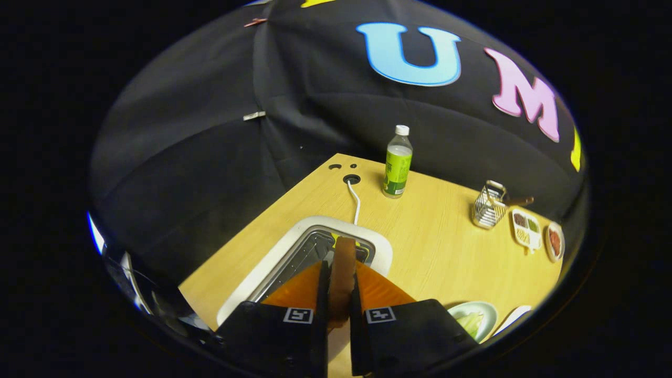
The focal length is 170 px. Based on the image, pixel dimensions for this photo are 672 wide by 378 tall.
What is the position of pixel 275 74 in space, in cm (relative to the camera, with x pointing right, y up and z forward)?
(-28.0, 60.6, 52.2)

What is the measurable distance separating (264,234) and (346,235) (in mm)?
280

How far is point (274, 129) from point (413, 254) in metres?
0.763

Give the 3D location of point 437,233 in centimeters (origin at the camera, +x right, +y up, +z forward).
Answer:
(22.5, -10.1, 34.9)

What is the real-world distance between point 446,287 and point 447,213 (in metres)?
0.234

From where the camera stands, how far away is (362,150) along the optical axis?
664 mm

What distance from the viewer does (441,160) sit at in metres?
0.519

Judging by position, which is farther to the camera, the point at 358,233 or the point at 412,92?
the point at 412,92

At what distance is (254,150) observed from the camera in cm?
67.4

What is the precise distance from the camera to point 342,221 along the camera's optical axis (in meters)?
0.193

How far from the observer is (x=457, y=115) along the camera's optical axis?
38.8cm

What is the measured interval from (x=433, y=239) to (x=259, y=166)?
0.749 metres

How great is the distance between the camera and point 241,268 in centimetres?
29.7

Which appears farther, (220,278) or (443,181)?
(443,181)

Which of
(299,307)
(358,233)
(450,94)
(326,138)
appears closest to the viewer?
(299,307)

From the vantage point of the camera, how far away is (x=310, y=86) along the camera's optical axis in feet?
1.796

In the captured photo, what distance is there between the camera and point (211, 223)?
0.570 meters
